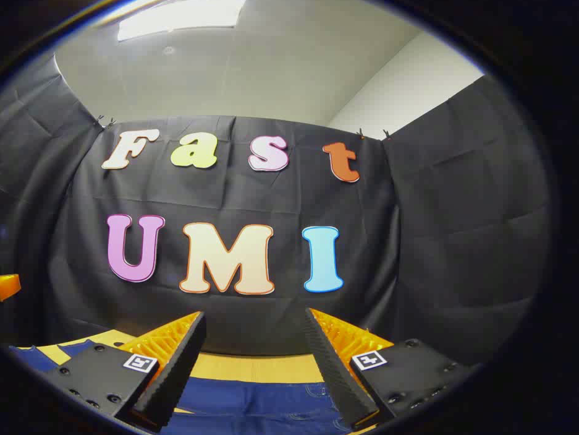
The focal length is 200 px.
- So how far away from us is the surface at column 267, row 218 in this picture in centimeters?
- About 72.6 centimeters.
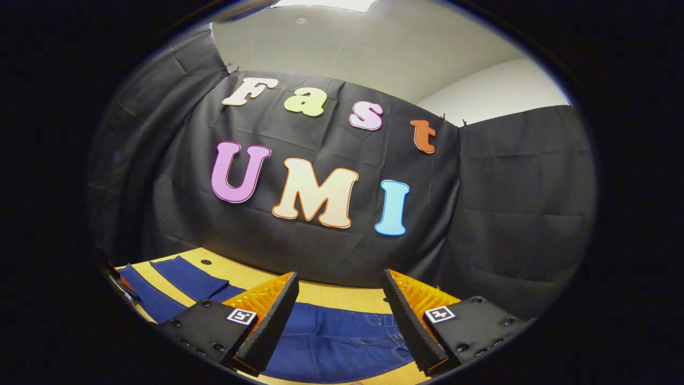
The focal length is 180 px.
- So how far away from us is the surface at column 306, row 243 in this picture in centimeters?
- About 64.1 centimeters.
